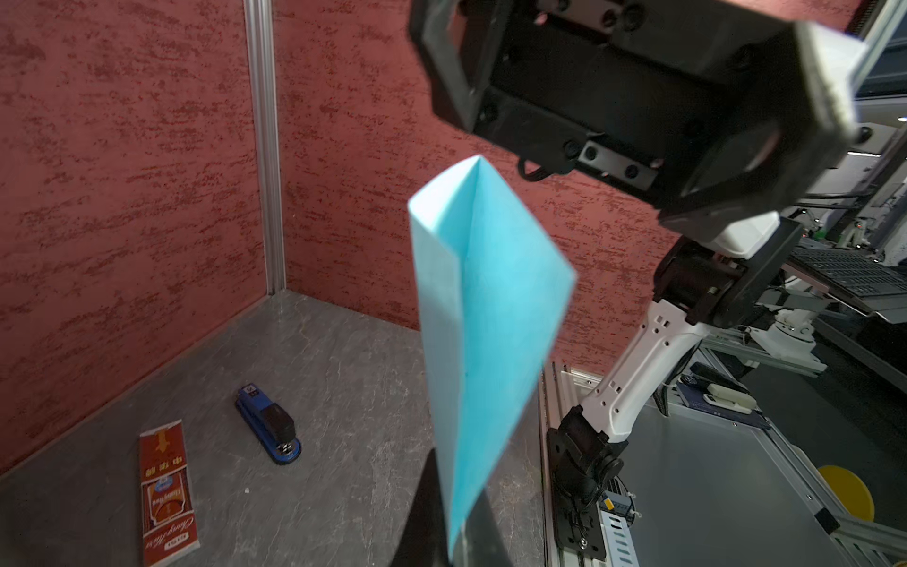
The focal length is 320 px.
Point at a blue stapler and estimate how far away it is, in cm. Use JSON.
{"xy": [272, 424], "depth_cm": 48.4}
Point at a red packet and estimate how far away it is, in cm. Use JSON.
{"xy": [168, 512], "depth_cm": 39.7}
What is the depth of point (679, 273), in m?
0.389
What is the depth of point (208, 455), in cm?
47.8
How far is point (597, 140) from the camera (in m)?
0.149
